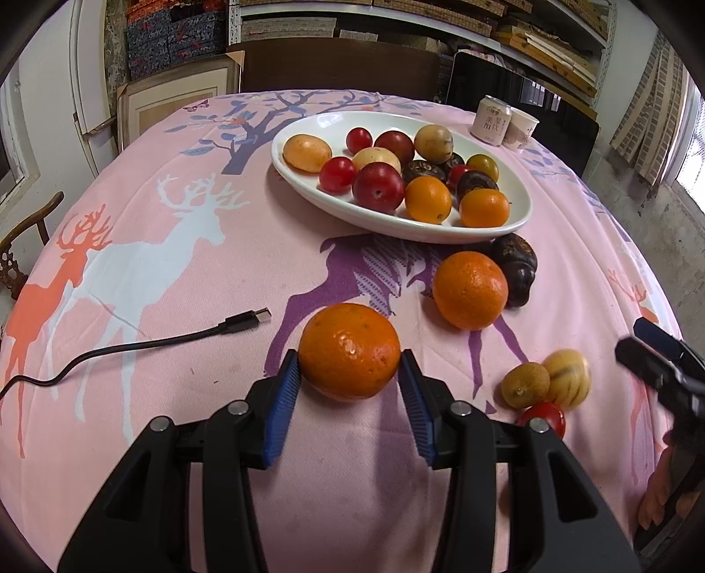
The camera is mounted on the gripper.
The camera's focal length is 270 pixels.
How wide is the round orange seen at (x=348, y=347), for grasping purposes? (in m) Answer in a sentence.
To grasp the round orange seen at (x=348, y=347), the gripper must open about 0.040 m.
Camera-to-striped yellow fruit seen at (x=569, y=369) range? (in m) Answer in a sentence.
The depth of the striped yellow fruit seen at (x=569, y=369) is 0.112 m.
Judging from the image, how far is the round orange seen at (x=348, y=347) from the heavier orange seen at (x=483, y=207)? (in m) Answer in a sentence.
The distance separating the round orange seen at (x=348, y=347) and the heavier orange seen at (x=483, y=207) is roughly 0.149 m.
